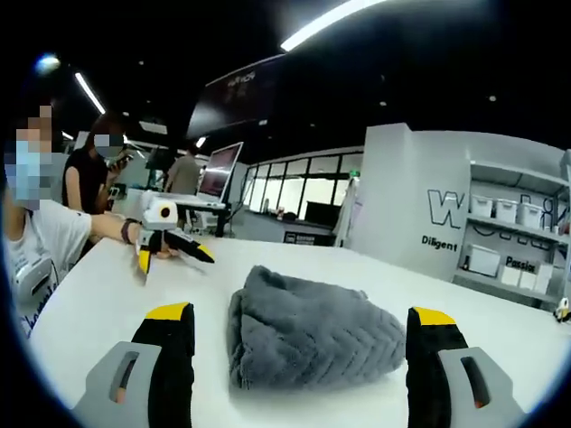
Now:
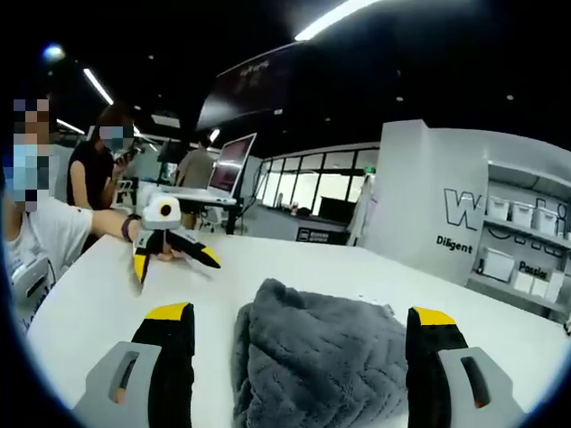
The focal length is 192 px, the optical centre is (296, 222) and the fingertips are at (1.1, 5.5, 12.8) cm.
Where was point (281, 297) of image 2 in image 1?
[267, 279]
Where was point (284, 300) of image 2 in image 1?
[269, 281]
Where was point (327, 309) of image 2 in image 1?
[305, 289]
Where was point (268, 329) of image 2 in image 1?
[256, 302]
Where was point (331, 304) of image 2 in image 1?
[309, 287]
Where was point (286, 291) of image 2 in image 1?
[271, 274]
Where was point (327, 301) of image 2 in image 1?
[306, 284]
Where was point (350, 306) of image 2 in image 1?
[324, 287]
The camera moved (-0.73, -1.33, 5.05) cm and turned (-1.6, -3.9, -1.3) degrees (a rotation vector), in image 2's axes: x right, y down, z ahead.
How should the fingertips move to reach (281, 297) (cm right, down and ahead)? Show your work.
In image 1: (267, 279)
Lens distortion: small
Corrected for the turn = (267, 279) rotated by (1.6, 3.9, 1.3) degrees = (279, 272)
Parallax in y = 272 - 297 = -25 px
Pixels from centre = 272 - 222 = 50 px
Depth = (focal length * move down - pixels from centre * move ahead) / parallax = (192 * (-1.33) - 50 * 5.05) / (-25) = (-255.36 - 252.5) / (-25) = -507.86 / (-25) = 20.3 cm
Right of the camera ≈ -1.6 cm
Down from the camera ≈ 8.4 cm
Offset = (right, down, depth) - fingertips = (-1.6, 8.4, 20.3) - (1.1, 5.5, 12.8) = (-2.7, 2.9, 7.5) cm
Between the fingers? no
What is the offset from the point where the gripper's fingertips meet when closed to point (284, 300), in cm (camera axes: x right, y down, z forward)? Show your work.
In image 1: (269, 281)
Lens distortion: small
Corrected for the turn = (269, 281) rotated by (1.6, 3.9, 1.3) degrees = (281, 274)
Parallax in y = 274 - 300 = -26 px
Pixels from centre = 274 - 222 = 52 px
Depth = (focal length * move down - pixels from centre * move ahead) / parallax = (192 * (-1.33) - 52 * 5.05) / (-26) = (-255.36 - 262.6) / (-26) = -517.96 / (-26) = 19.9 cm
Right of the camera ≈ -1.4 cm
Down from the camera ≈ 8.5 cm
Offset = (right, down, depth) - fingertips = (-1.4, 8.5, 19.9) - (1.1, 5.5, 12.8) = (-2.5, 3.0, 7.1) cm
Between the fingers? no
